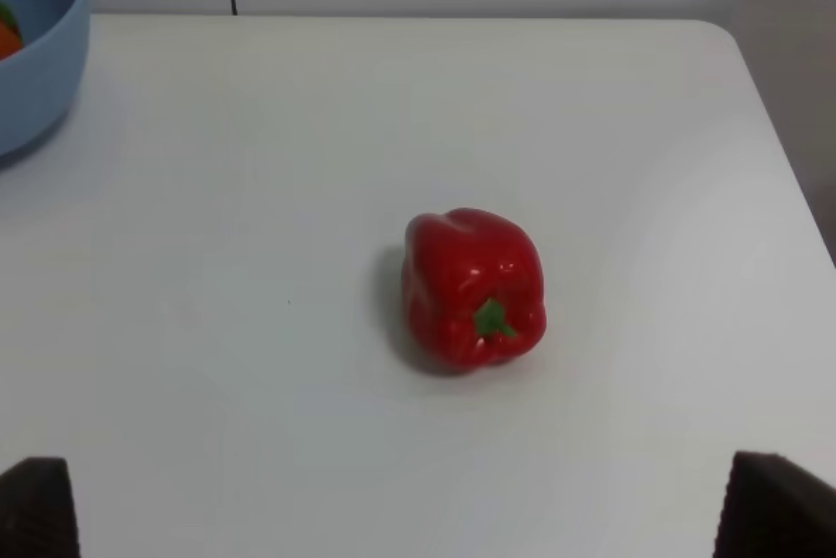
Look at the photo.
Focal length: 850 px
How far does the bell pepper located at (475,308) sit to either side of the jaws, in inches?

right 1.7

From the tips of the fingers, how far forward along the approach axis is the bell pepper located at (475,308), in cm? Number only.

29.4

